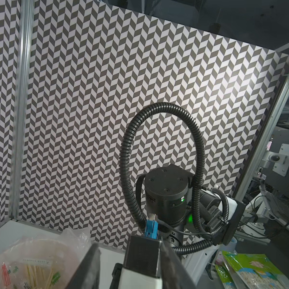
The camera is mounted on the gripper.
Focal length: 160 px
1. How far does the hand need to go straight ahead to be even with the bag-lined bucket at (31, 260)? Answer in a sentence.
Only counting the approach direction, the bag-lined bucket at (31, 260) is forward of the fingertip plane by 18.0 cm.
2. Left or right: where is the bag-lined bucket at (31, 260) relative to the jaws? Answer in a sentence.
In this image, the bag-lined bucket at (31, 260) sits on the gripper's left.
